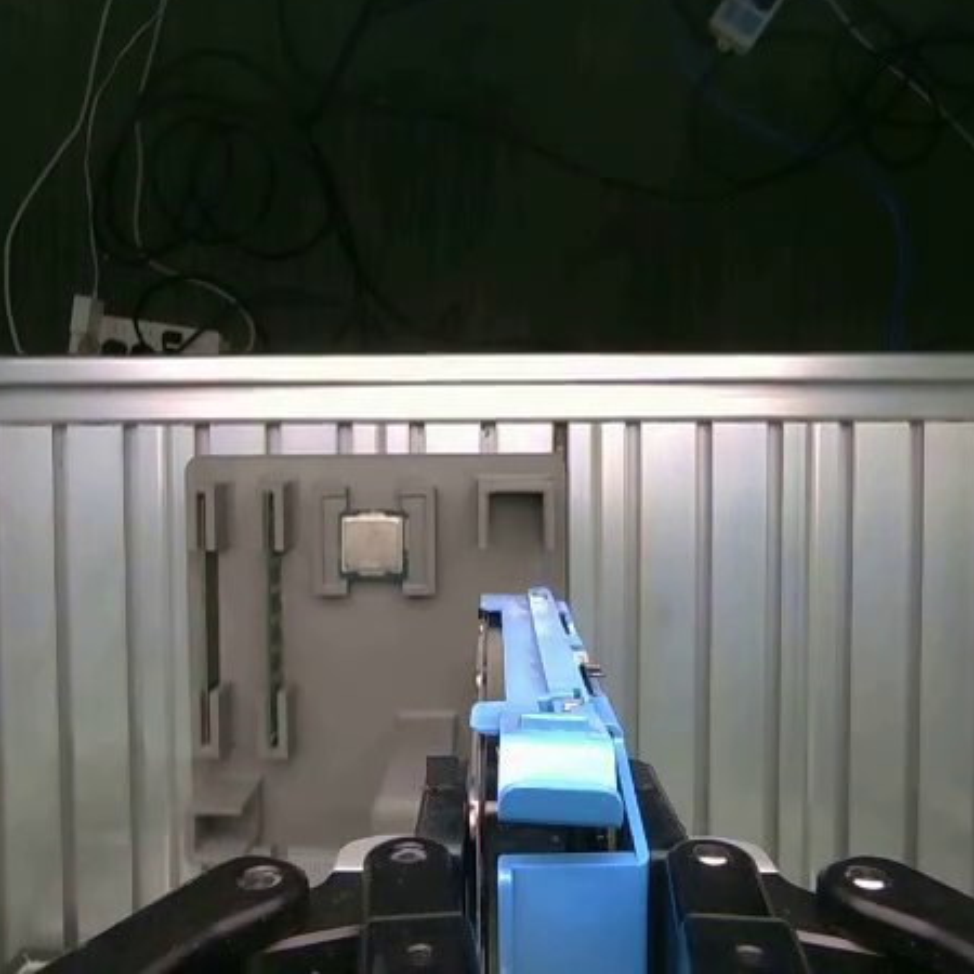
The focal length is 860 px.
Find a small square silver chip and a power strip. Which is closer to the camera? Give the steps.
Small square silver chip: pixel (373, 535), depth ≈ 45.6 cm
Power strip: pixel (743, 16), depth ≈ 129.5 cm
Depths: 45.6 < 129.5
Closer: small square silver chip
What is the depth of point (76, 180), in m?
1.310
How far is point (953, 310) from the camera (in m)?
1.321
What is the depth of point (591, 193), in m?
1.308
